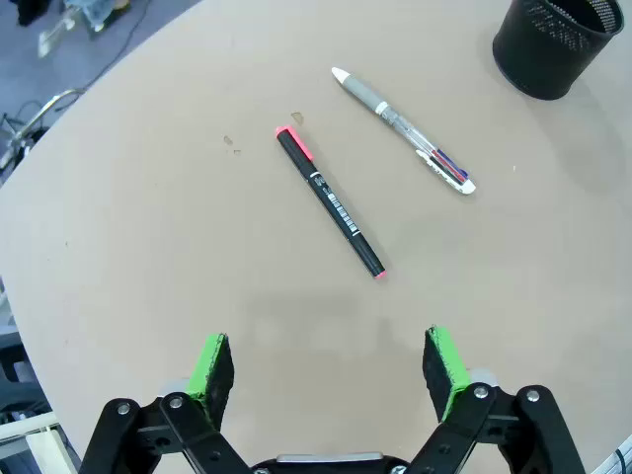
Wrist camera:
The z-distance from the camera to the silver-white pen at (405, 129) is 0.246 m.
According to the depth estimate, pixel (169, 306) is 0.263 m from the camera.
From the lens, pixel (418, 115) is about 0.253 m away.
